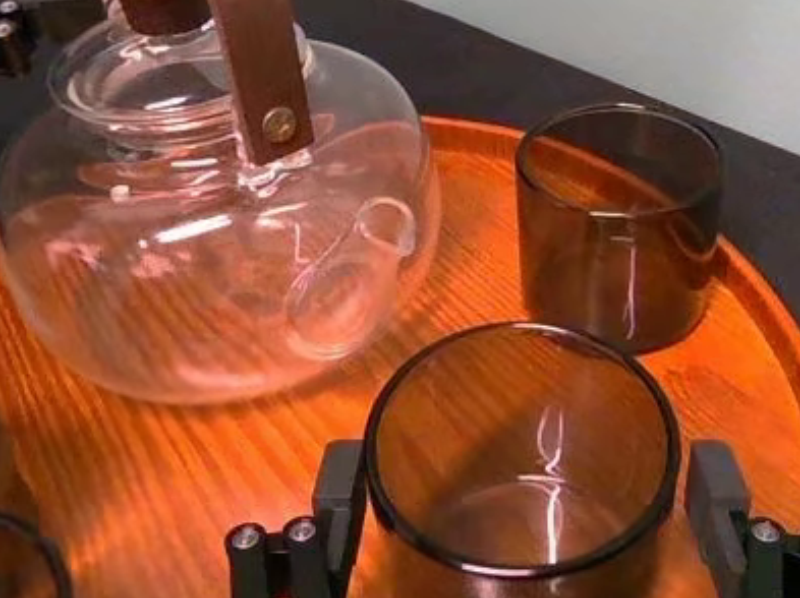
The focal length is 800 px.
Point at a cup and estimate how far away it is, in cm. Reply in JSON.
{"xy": [619, 180], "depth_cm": 28.4}
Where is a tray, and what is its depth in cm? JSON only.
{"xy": [143, 485], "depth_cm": 23.5}
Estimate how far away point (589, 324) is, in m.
0.265
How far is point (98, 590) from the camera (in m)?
0.208
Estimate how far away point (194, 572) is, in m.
0.211
